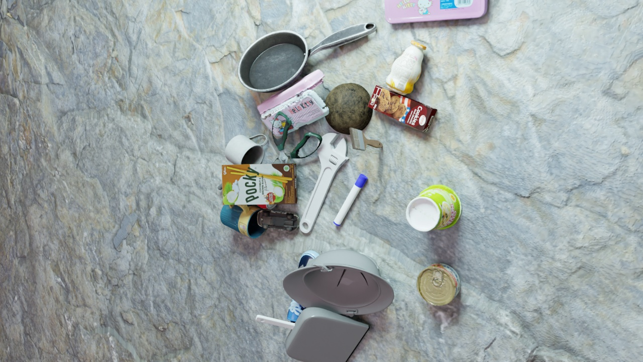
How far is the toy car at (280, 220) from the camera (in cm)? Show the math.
Edges: (256, 218), (298, 223)
Actual size: about 11.1 cm
Apparent size = sqrt((298 - 256)^2 + (223 - 218)^2) = 42 px
Focal length: about 460 px
Distance from the camera = focal length * actual size / apparent size = 460 * 11.1 / 42 = 121.6 cm
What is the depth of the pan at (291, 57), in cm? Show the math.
Edges: (257, 92), (367, 23)
Actual size: about 30.8 cm
Apparent size = sqrt((367 - 257)^2 + (92 - 23)^2) = 130 px
Distance from the camera = focal length * actual size / apparent size = 460 * 30.8 / 130 = 109.0 cm
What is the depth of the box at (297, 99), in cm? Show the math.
Edges: (259, 114), (323, 75)
Actual size: about 18.3 cm
Apparent size = sqrt((323 - 259)^2 + (114 - 75)^2) = 75 px
Distance from the camera = focal length * actual size / apparent size = 460 * 18.3 / 75 = 112.2 cm
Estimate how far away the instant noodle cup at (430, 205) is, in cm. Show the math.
Edges: (406, 209), (461, 208)
Actual size: about 11.5 cm
Apparent size = sqrt((461 - 406)^2 + (209 - 208)^2) = 55 px
Distance from the camera = focal length * actual size / apparent size = 460 * 11.5 / 55 = 96.2 cm
